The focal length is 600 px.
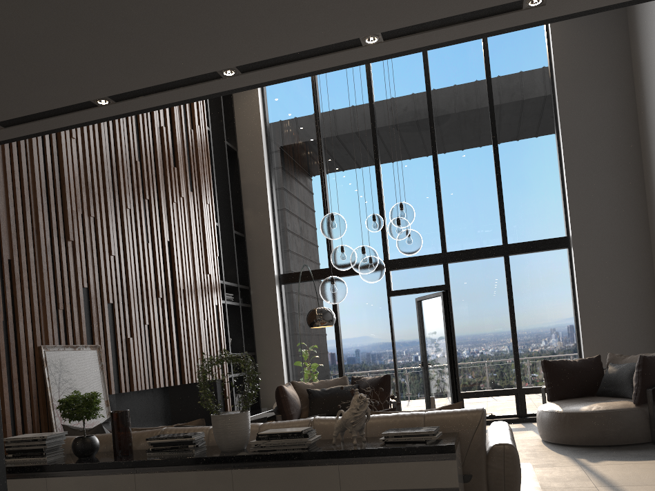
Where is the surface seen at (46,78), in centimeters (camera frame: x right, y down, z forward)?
(-137, -80, 311)

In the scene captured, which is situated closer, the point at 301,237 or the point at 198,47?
the point at 198,47

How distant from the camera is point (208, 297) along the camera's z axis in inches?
297

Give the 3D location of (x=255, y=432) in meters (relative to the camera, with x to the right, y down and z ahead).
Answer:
(-0.42, 1.09, 3.43)

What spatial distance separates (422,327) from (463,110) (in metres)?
3.27

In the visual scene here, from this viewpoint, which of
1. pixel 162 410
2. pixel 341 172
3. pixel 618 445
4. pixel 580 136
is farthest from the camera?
pixel 341 172

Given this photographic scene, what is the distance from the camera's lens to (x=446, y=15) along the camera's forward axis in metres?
2.92

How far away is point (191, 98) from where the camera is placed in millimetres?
3486

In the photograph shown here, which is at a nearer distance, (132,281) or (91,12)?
(91,12)

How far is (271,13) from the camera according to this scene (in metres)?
2.77

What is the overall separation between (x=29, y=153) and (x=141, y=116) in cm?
193

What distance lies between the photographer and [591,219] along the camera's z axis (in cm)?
832

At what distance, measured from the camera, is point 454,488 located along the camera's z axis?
270 cm

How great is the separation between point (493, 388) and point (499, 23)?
6.49m

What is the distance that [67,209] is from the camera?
5.18 m

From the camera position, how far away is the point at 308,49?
3112 mm

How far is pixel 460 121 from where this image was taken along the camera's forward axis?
30.4 feet

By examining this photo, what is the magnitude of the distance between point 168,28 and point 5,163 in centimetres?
251

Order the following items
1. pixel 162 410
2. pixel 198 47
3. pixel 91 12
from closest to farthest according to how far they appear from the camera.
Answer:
pixel 91 12 → pixel 198 47 → pixel 162 410

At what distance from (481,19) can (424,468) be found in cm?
211

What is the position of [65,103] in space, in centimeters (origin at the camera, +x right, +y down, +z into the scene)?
(-140, -75, 338)

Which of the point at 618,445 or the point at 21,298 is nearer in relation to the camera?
the point at 21,298
